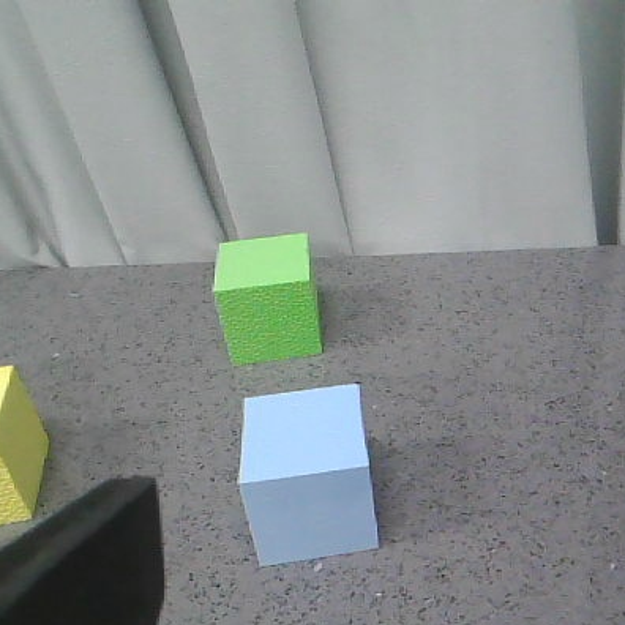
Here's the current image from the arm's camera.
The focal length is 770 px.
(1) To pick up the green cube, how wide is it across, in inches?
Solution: 2.4 in
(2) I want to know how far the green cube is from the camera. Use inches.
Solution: 19.0 in or so.
